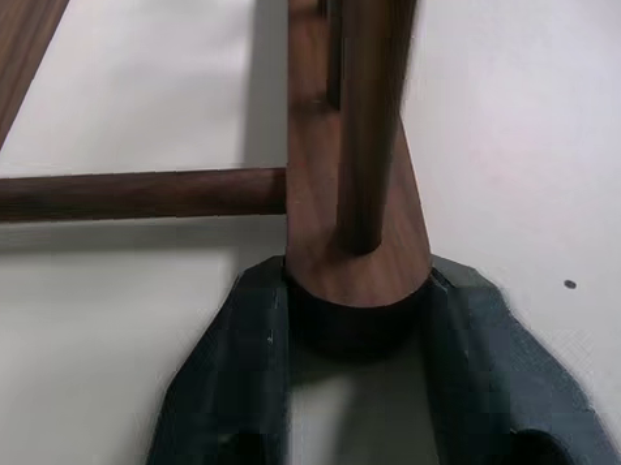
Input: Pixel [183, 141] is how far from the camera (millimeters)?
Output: about 125 mm
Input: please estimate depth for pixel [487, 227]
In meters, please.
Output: about 0.107 m
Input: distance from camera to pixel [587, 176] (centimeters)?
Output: about 11.7 cm
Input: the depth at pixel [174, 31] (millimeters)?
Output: about 157 mm
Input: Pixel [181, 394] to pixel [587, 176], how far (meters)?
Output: about 0.101 m
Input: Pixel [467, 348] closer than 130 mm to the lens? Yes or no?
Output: yes
